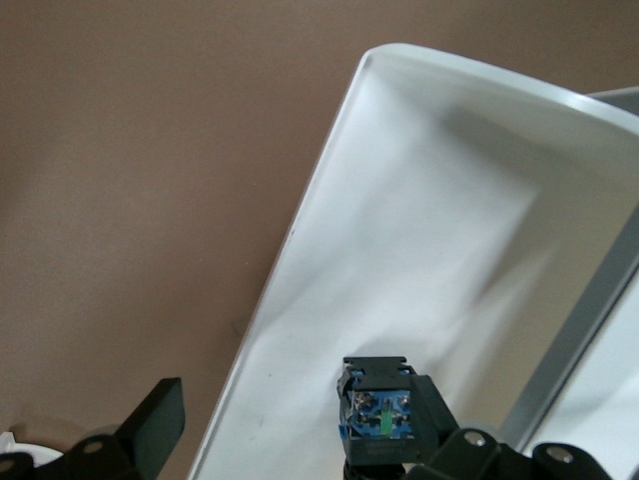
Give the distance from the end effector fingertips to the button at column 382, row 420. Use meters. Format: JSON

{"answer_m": 0.041}

